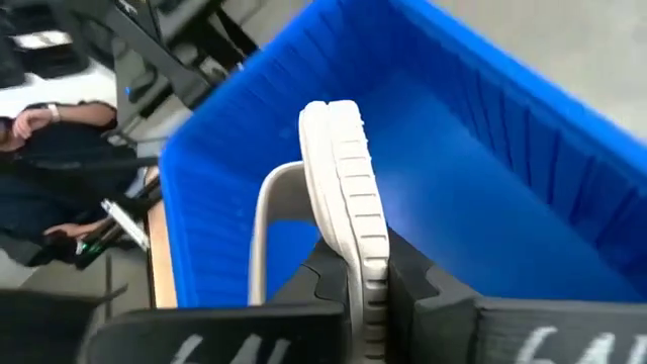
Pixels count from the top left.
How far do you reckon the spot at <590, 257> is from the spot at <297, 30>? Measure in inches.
Approx. 18.6 inches
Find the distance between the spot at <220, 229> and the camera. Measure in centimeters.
Approx. 51.3 centimeters
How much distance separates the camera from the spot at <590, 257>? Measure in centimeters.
Approx. 37.0 centimeters
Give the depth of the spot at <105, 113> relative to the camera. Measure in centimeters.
Approx. 148.0 centimeters
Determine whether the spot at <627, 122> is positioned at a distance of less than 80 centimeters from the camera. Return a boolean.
True
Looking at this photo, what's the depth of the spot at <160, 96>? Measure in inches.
Approx. 39.5 inches
